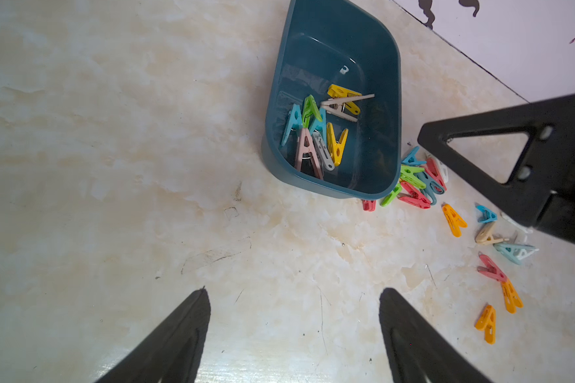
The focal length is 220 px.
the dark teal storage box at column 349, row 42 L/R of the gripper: right
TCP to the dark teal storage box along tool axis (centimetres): 32.0
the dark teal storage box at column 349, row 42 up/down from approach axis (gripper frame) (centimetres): 11.3 up
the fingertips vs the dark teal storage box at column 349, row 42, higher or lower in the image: lower
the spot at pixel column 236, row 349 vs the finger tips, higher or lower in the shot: lower
